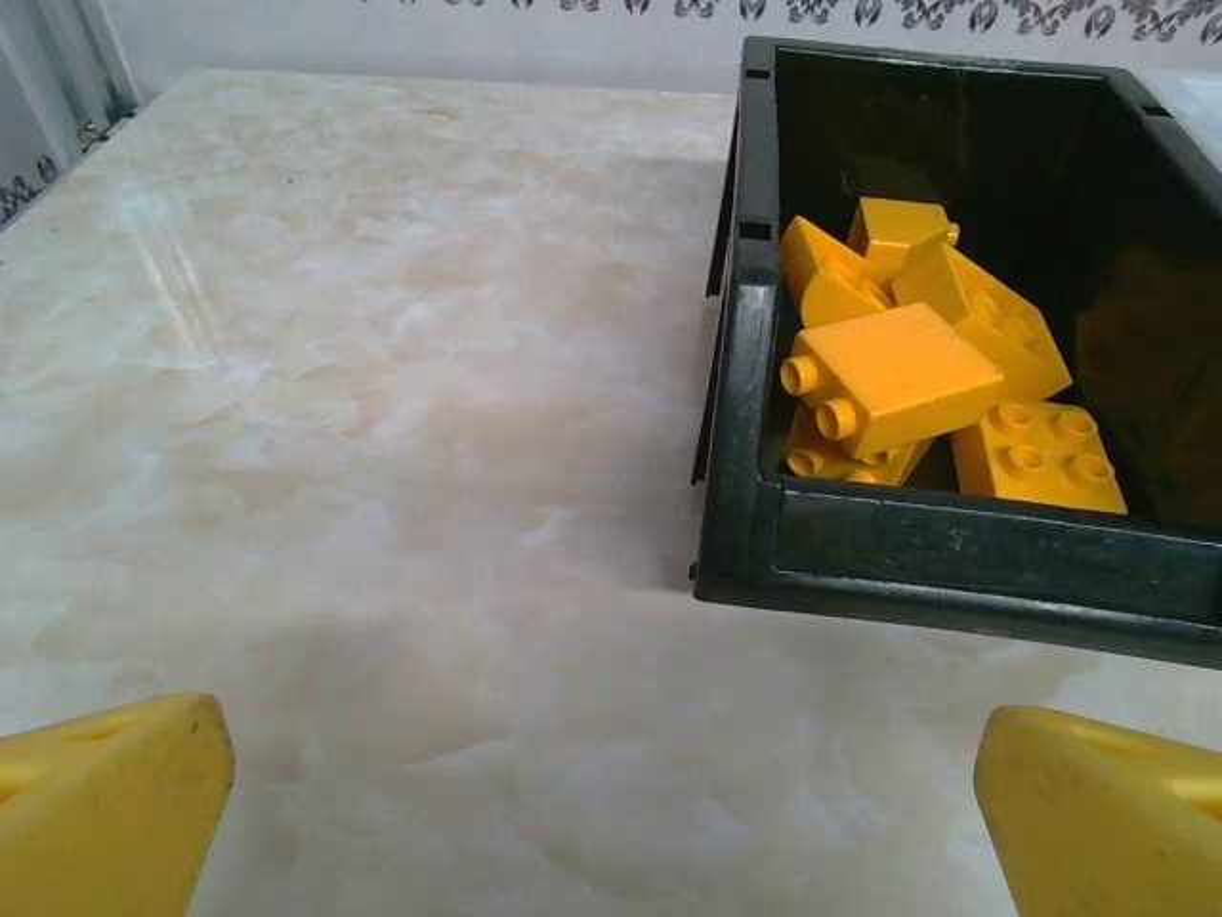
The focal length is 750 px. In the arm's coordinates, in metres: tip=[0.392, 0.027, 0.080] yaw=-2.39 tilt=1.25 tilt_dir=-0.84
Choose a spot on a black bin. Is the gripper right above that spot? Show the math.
Black bin: at (1075, 186)
Where the gripper would land: (583, 900)
Gap right in the picture ≈ 0.150 m
Gap up in the picture ≈ 0.188 m
Picture right, in the arm's axes = (cos(yaw), sin(yaw)) = (cos(-2.39), sin(-2.39)) = (-0.731, -0.683)
Picture up, in the arm's axes = (-sin(yaw), cos(yaw)) = (0.683, -0.731)
Move = gap right * picture right + gap up * picture up = 0.150 * (-0.731, -0.683) + 0.188 * (0.683, -0.731) = (0.019, -0.240) m
Target = tip + move = (0.392, 0.027) + (0.019, -0.240) = (0.411, -0.213) m
Length of the move = sqrt(0.019^2 + (-0.240)^2) = 0.241 m
Lined up (within 0.02 m)? 0.241 >= 0.02, so no
